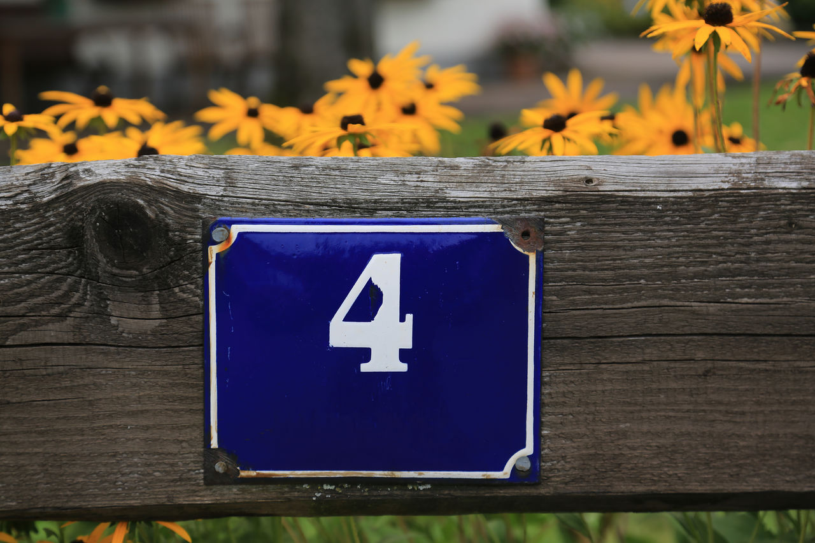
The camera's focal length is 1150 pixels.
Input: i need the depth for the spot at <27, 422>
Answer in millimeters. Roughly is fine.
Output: 511 millimetres
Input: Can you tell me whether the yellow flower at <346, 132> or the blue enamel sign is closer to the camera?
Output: The blue enamel sign
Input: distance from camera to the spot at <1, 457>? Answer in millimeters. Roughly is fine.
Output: 514 millimetres
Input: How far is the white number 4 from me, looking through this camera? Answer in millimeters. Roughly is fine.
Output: 495 millimetres
